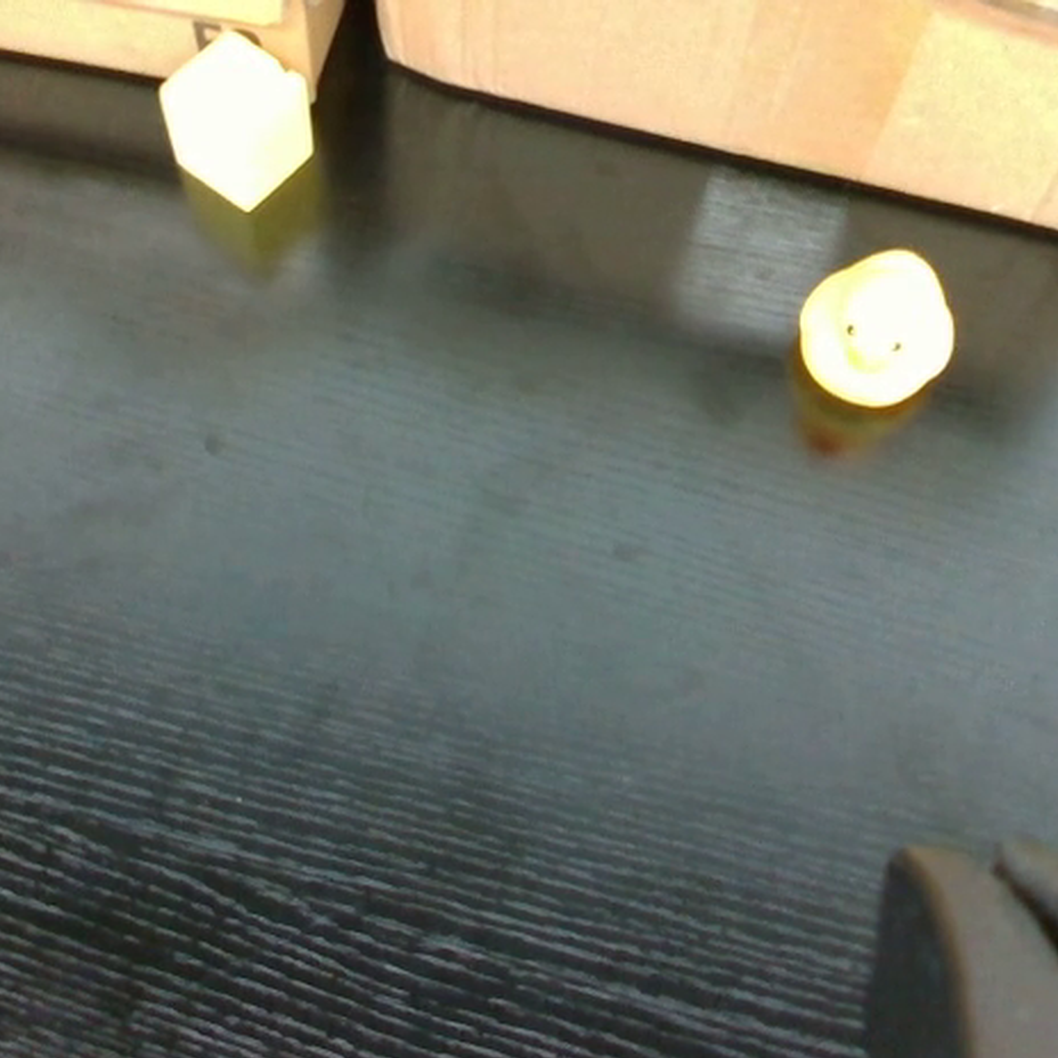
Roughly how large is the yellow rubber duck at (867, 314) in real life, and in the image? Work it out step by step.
Physical size ≈ 4.6 cm
Endpoints: (846, 267), (906, 397)
Apparent size = sqrt((906 - 846)^2 + (397 - 267)^2) = 143 px
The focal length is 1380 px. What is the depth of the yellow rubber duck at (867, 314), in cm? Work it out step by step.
Distance from the camera = focal length * physical size / apparent size = 1380 * 4.6 / 143 = 44.4 cm
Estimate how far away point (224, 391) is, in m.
0.456
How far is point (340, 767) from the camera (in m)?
0.407
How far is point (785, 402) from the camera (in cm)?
45.5
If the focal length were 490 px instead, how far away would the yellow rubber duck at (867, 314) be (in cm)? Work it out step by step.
Distance from the camera = focal length * physical size / apparent size = 490 * 4.6 / 143 = 15.8 cm
